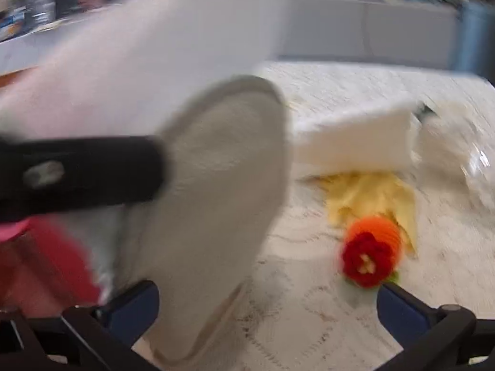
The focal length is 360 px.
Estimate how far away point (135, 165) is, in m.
0.094
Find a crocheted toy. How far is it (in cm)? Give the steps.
Position in the image: (373, 250)
Edges: (345, 236), (396, 264)
Span in pixels = sqrt((396 - 345)^2 + (264 - 236)^2) = 58 px
True span: about 3.7 cm
Distance from the camera = focal length * true span / span in pixels = 360 * 3.7 / 58 = 23.0 cm
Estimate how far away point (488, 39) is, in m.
1.208
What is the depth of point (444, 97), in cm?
44.1
